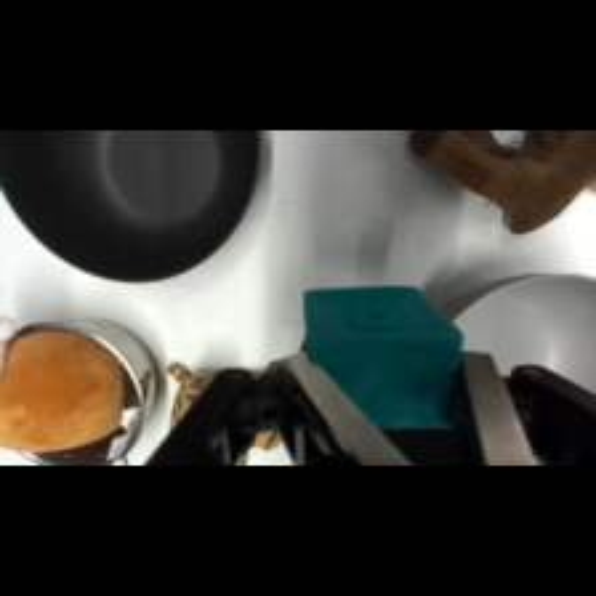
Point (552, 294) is 1.1 in above the tabletop.
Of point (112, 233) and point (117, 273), point (117, 273) is higher.
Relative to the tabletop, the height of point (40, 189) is 1.7 in.
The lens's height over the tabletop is 10.8 in.
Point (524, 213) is 1.2 in above the tabletop.
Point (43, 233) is 2.3 in above the tabletop.
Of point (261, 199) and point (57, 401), point (261, 199) is lower.
